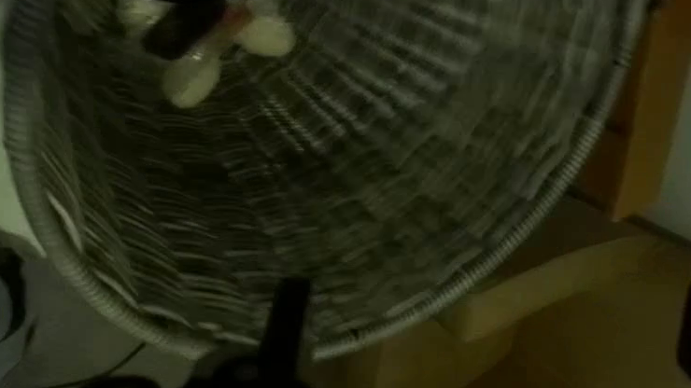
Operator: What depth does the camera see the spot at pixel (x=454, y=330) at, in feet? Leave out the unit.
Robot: 4.1
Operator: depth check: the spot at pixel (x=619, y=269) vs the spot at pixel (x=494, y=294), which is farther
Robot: spot at pixel (x=619, y=269)
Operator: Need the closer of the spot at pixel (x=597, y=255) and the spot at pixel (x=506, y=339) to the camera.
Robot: spot at pixel (x=597, y=255)
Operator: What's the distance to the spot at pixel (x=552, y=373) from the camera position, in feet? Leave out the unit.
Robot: 5.9
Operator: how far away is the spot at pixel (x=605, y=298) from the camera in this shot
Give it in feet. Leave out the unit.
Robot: 5.2
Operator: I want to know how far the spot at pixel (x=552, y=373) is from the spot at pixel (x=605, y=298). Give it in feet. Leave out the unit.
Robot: 1.1
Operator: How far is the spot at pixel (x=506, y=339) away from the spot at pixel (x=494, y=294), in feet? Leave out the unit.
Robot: 2.2
